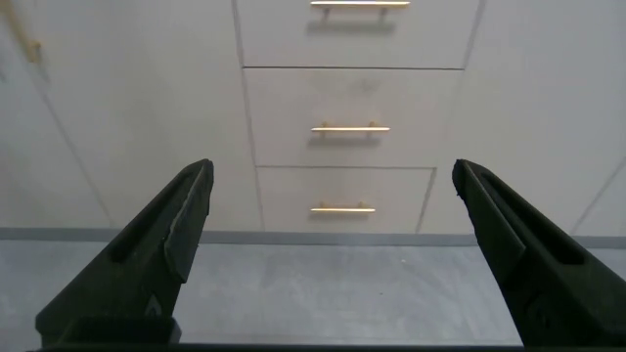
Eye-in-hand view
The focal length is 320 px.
Operator: vertically in the picture, does the drawer seen at <389, 190> go down or up to reach the brass handle seen at <31, 45>?
Robot: up
Operator: For the brass handle seen at <31, 45> to end up at the drawer seen at <389, 190>, does it shift right or left?
Robot: right
Operator: Relative position in the image: is the gold handle seen at <325, 208> right or left of the brass handle seen at <31, 45>?
Robot: right
Operator: To place the brass handle seen at <31, 45> at the gold handle seen at <325, 208>, would a person move it down or up in the picture?
Robot: down
